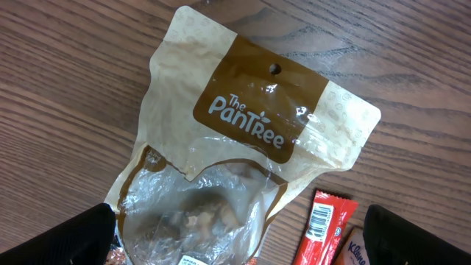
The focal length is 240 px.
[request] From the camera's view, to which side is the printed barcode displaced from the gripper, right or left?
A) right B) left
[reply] A
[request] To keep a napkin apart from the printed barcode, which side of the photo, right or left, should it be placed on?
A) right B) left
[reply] B
